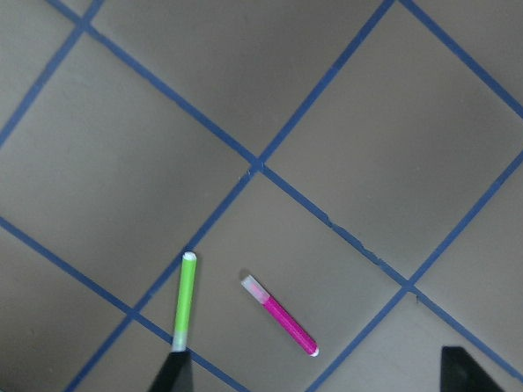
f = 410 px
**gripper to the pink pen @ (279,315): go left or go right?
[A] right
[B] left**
B

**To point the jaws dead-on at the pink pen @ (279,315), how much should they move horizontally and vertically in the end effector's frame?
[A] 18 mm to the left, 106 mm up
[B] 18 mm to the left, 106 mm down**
B

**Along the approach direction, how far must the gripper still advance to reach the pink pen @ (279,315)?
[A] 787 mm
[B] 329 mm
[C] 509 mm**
B

